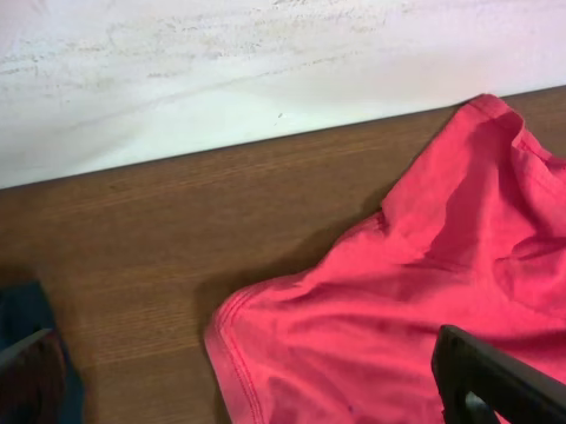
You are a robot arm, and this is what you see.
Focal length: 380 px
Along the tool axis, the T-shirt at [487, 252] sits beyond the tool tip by 17.2 centimeters.
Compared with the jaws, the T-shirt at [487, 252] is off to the right.
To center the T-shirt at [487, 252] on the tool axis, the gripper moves 17.7 centimeters right and 8.0 centimeters down.
